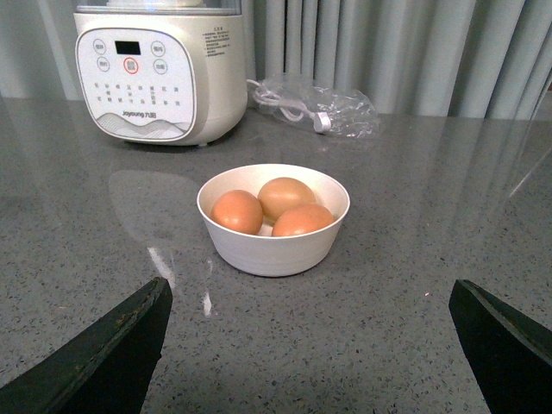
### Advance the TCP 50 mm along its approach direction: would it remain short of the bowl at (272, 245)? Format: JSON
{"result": true}

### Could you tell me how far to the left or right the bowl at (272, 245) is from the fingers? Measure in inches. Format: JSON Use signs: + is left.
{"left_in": 0.4}

